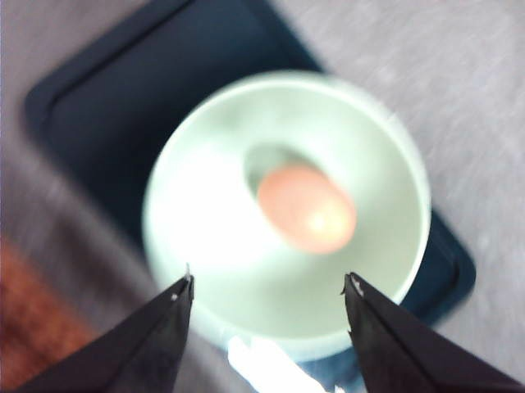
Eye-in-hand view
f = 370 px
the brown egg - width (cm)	4.2
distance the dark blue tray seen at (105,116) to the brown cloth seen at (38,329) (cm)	12.6
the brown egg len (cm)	6.0
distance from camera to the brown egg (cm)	20.9
